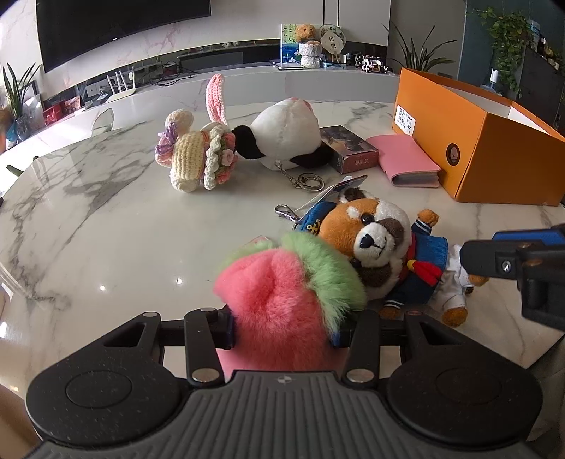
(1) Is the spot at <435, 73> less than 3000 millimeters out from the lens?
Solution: yes
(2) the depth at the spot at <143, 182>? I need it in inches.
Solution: about 11.9 inches
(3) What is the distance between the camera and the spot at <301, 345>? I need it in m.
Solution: about 0.101 meters
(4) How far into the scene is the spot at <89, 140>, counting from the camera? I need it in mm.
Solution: about 452 millimeters
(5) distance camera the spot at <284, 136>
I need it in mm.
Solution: about 263 millimeters
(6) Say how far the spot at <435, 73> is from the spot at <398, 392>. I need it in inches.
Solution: about 95.2 inches
